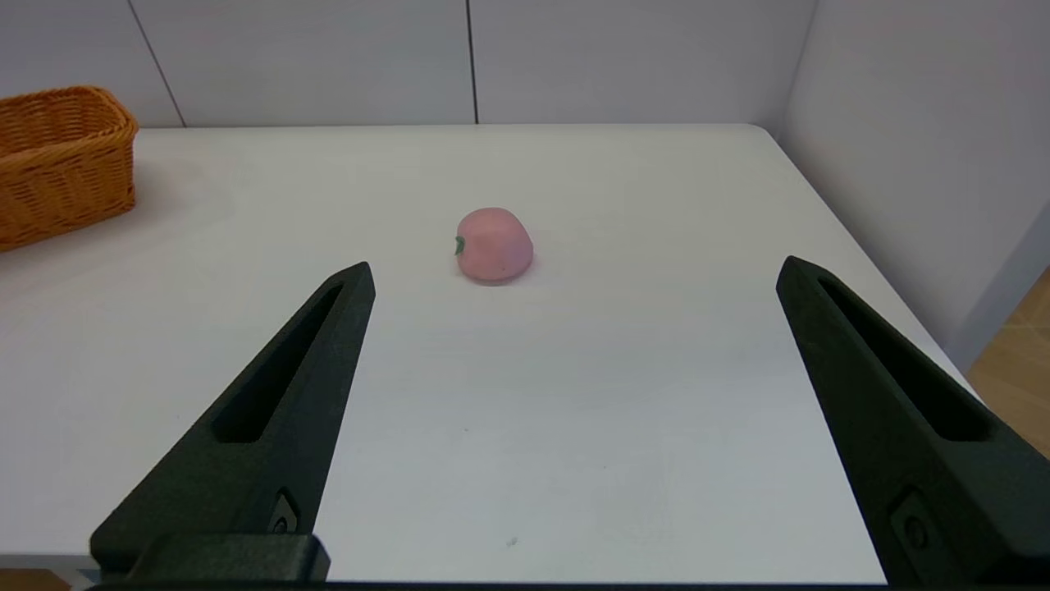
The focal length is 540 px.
[INFO] direct distance the basket seen at (62, 160)–the peach seen at (494, 244): 16 inches
[INFO] the peach depth (from camera): 17 inches
